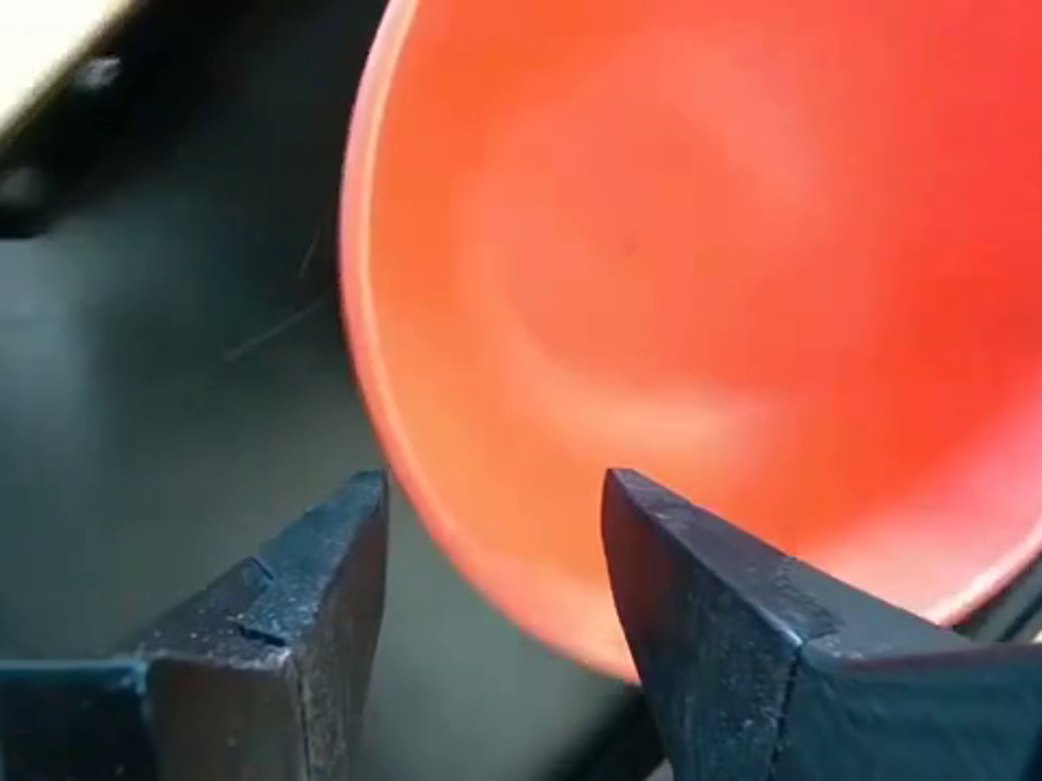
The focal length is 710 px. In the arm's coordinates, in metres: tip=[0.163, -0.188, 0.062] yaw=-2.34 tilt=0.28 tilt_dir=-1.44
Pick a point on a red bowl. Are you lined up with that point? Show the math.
Red bowl: at (776, 283)
Where the gripper would land: (485, 479)
Error right in the picture ≈ 0.081 m
Error up in the picture ≈ 0.037 m
Picture right, in the arm's axes = (cos(yaw), sin(yaw)) = (cos(-2.34), sin(-2.34)) = (-0.696, -0.718)
Picture up, in the arm's axes = (-sin(yaw), cos(yaw)) = (0.718, -0.696)
Move = error right × picture right + error up × picture up = 0.081 × (-0.696, -0.718) + 0.037 × (0.718, -0.696) = (-0.030, -0.084) m
Target = tip + move = (0.163, -0.188) + (-0.030, -0.084) = (0.133, -0.272) m
Length of the move = √((-0.030)² + (-0.084)²) = 0.089 m
Lined up (within 0.02 m)? 0.089 ≥ 0.02, so no
